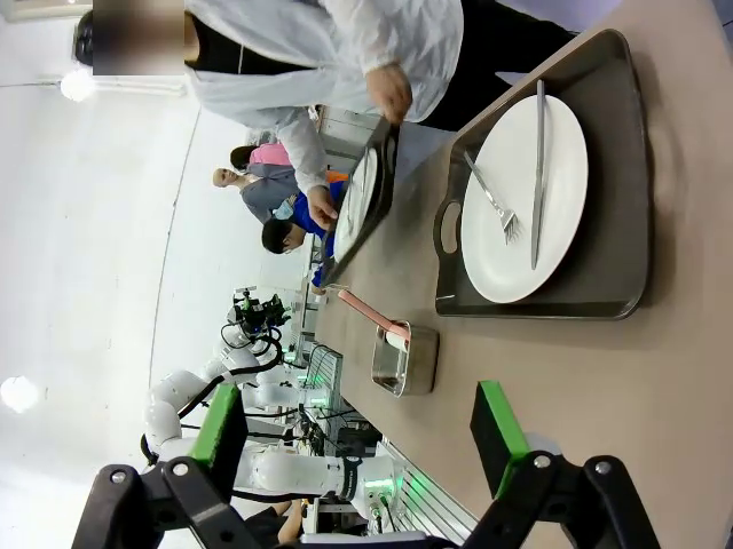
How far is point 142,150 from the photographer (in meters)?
3.937

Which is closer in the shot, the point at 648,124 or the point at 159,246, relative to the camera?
the point at 648,124

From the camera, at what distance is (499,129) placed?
20.57 inches

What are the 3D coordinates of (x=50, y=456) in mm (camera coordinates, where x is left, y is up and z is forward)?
(3745, -2071, 3575)

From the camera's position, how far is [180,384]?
1125 millimetres

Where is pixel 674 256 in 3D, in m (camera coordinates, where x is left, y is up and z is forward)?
(-0.251, 0.021, 0.275)

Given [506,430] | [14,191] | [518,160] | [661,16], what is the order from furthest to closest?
[14,191], [518,160], [661,16], [506,430]

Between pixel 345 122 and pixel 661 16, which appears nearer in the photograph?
pixel 661 16

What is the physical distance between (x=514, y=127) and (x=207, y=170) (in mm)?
4275

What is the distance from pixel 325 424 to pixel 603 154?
6.675 feet

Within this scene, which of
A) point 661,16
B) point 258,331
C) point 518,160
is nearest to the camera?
point 661,16

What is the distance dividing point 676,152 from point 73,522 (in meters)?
5.986

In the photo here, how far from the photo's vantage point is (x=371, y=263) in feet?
3.777

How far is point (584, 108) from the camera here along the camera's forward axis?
1.276 ft

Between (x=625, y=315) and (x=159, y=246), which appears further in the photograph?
(x=159, y=246)

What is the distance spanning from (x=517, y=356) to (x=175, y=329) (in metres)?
4.312

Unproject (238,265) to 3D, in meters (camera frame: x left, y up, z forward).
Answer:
(1.378, 0.173, 4.313)

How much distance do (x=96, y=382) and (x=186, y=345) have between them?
3.840 ft

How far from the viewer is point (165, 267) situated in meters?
4.074

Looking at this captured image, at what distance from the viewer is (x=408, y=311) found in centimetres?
82.8

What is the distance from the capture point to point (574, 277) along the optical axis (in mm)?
385

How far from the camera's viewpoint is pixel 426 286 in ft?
2.502

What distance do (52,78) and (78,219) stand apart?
1.801 m
